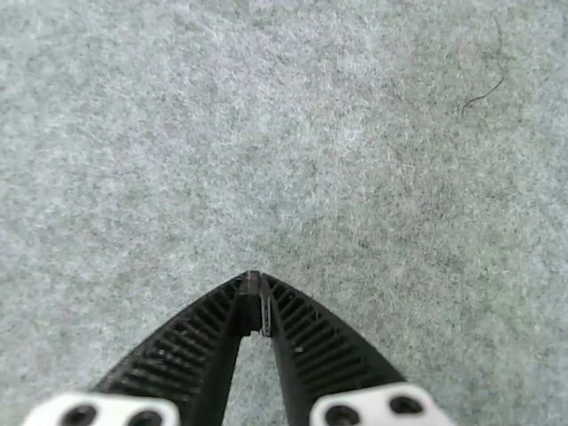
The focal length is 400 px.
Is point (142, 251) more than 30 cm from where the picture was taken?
no
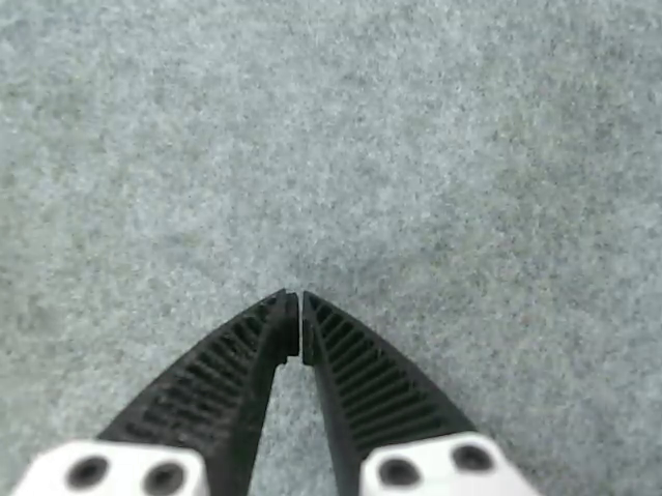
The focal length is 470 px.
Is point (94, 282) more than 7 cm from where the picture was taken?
yes
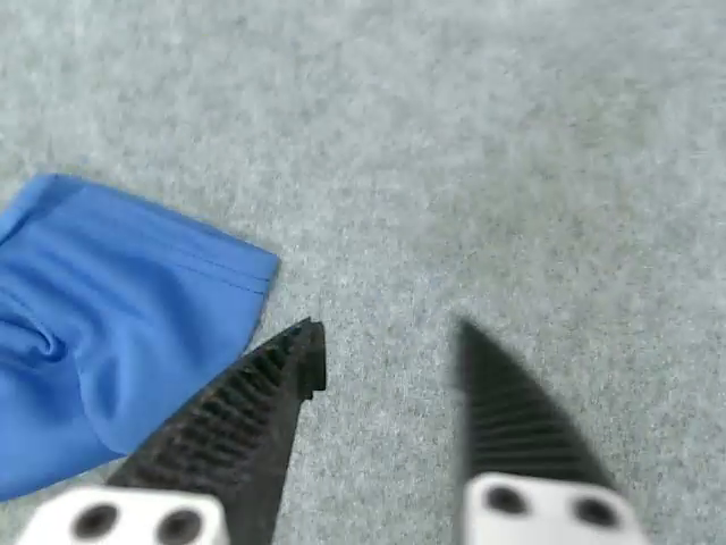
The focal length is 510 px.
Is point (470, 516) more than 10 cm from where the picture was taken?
no
